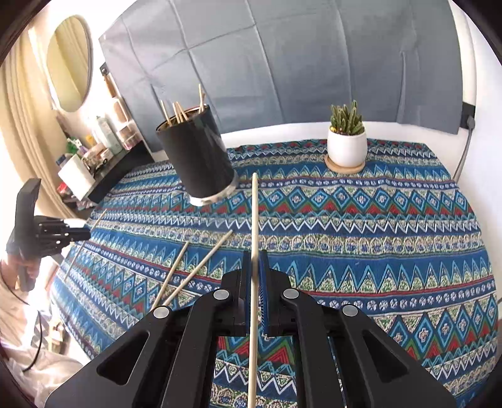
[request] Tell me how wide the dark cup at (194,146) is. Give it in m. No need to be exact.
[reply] 0.10 m.
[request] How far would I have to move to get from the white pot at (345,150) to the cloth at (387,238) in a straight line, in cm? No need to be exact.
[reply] 16 cm.
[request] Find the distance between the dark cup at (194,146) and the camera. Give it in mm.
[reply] 292 mm.
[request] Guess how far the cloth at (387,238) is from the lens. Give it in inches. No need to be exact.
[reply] 8 in.
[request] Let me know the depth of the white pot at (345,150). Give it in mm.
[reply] 291 mm.
